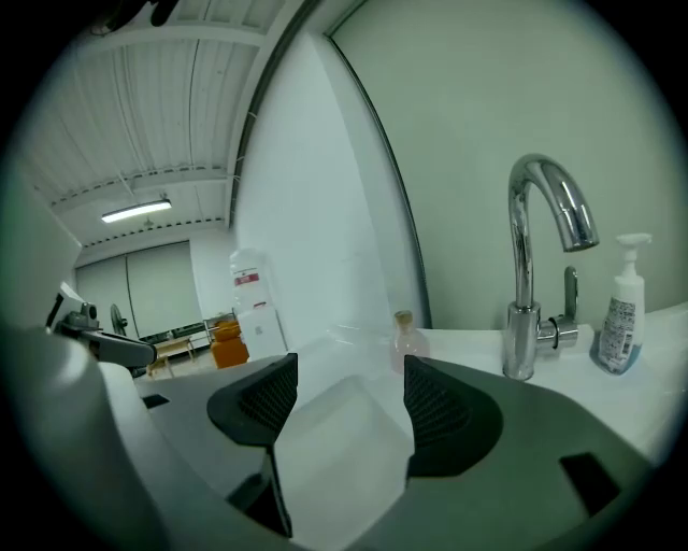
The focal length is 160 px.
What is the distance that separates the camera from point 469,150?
0.289m

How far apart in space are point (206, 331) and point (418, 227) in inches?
169.81

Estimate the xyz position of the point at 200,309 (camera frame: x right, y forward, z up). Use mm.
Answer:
(-3264, 2871, -766)

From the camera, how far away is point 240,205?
6.857 feet

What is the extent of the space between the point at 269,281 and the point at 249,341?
1.588 ft

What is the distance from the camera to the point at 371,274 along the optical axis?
40.4 cm

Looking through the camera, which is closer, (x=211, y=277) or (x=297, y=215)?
(x=297, y=215)

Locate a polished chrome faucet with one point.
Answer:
(524, 257)

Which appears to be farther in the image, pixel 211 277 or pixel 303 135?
pixel 211 277

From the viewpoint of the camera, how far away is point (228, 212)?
2852 mm

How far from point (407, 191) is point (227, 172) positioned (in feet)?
8.590

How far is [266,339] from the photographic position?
1105 mm

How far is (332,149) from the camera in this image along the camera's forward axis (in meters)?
0.429

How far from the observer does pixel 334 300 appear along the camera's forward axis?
0.550m

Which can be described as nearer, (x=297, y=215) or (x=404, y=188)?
(x=404, y=188)

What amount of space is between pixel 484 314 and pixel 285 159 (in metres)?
1.023

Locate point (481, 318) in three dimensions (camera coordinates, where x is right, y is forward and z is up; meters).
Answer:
(0.347, 0.341, -0.110)

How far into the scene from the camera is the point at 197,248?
296.5 cm
